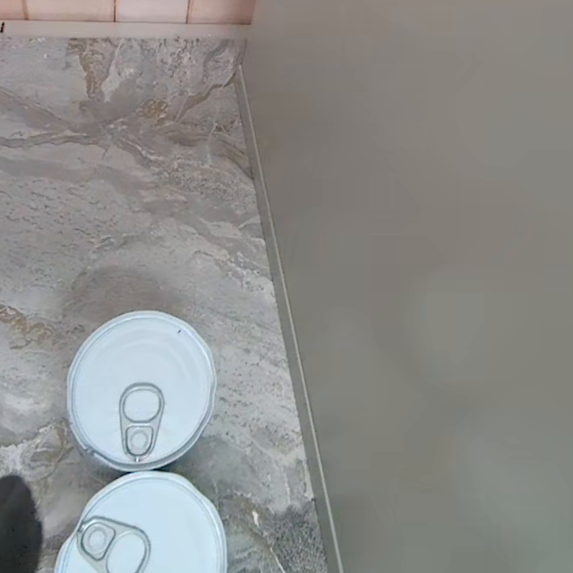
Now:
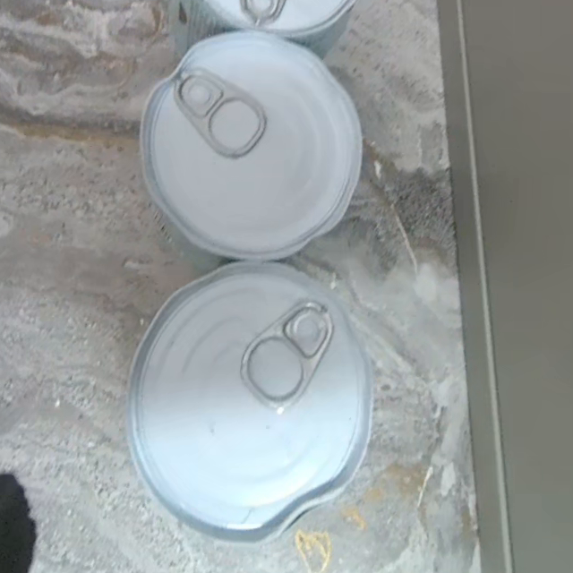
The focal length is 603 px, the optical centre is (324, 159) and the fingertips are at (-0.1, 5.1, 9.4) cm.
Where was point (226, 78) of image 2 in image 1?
[116, 518]
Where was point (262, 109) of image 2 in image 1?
[146, 535]
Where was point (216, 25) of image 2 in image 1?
[105, 470]
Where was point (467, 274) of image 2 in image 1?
out of view
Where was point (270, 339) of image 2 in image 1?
out of view
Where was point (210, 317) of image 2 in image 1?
out of view
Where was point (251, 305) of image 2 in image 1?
out of view
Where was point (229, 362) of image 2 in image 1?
out of view
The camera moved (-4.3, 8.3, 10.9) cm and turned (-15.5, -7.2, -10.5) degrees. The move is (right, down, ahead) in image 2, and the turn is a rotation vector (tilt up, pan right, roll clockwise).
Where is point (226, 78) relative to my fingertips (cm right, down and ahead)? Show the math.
Match in image 1: (116, 518)
Lens distortion: small, but non-square pixels can throw off triangulation
Depth by eye ≈ 20.7 cm
Right of the camera ≈ -3.3 cm
Down from the camera ≈ -2.6 cm
Offset = (right, down, depth) − fingertips = (-3.3, -2.6, 20.7) − (-0.1, 5.1, 9.4) = (-3.2, -7.7, 11.3) cm
Between the fingers? no
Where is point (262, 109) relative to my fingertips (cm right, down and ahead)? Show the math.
Match in image 1: (146, 535)
Lens distortion: small, but non-square pixels can throw off triangulation
Depth by eye ≈ 20.6 cm
Right of the camera = (x − centre x) × depth / focal length = (262 − 324) × 20.6 / 603 = -2.1 cm
Down from the camera = (y − centre y) × depth / focal length = (109 − 159) × 20.6 / 603 = -1.7 cm
Offset = (right, down, depth) − fingertips = (-2.1, -1.7, 20.6) − (-0.1, 5.1, 9.4) = (-2.0, -6.8, 11.2) cm
Between the fingers? no
